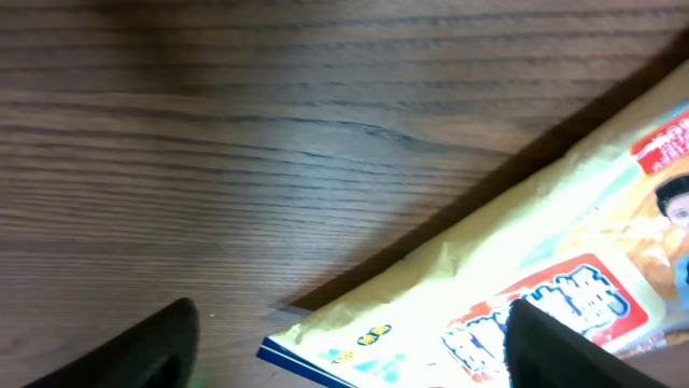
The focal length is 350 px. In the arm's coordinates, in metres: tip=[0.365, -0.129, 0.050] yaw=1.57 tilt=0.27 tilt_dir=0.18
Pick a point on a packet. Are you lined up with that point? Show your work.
Packet: at (573, 246)
Where the gripper would land: (336, 184)
Error right in the picture ≈ 0.091 m
Error up in the picture ≈ -0.015 m
Picture right, in the arm's axes = (cos(yaw), sin(yaw)) = (cos(1.57), sin(1.57)) = (0.001, 1.000)
Picture up, in the arm's axes = (-sin(yaw), cos(yaw)) = (-1.000, 0.001)
Move = error right × picture right + error up × picture up = 0.091 × (0.001, 1.000) + (-0.015) × (-1.000, 0.001) = (0.015, 0.091) m
New position = tip + move = (0.365, -0.129) + (0.015, 0.091) = (0.380, -0.038) m
Distance to move = √(0.015² + 0.091²) = 0.092 m
Lined up (within 0.02 m)? 0.092 ≥ 0.02, so no
